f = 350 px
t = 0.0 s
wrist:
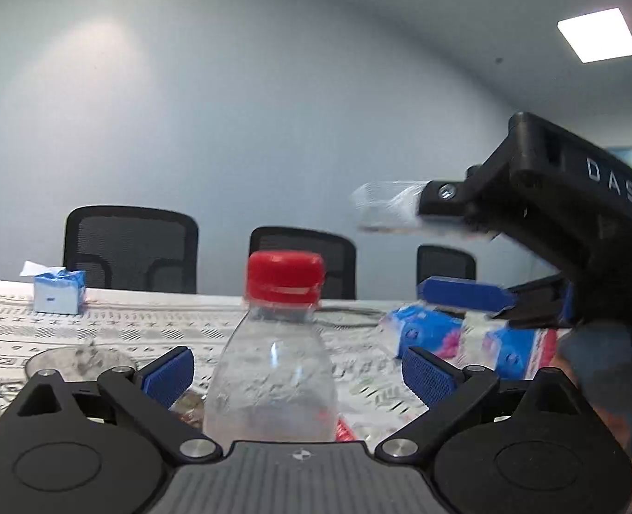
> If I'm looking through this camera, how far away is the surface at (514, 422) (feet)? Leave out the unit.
0.2
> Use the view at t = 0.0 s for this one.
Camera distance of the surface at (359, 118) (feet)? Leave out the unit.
7.3
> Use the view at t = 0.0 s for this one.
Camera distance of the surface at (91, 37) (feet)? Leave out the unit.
4.6
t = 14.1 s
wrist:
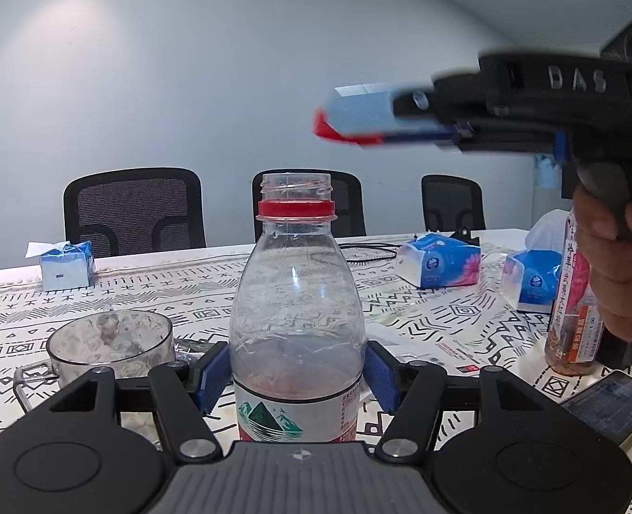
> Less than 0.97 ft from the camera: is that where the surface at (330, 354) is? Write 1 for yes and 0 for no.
1
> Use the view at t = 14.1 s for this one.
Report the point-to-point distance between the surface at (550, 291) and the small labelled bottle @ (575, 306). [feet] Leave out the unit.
0.7
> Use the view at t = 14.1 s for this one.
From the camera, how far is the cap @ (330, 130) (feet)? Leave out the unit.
0.4
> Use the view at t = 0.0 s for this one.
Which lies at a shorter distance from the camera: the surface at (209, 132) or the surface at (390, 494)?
surface at (390, 494)
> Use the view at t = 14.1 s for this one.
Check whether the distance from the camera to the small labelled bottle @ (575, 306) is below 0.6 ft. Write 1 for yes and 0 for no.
0
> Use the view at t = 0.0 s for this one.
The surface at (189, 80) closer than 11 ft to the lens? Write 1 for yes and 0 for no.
1
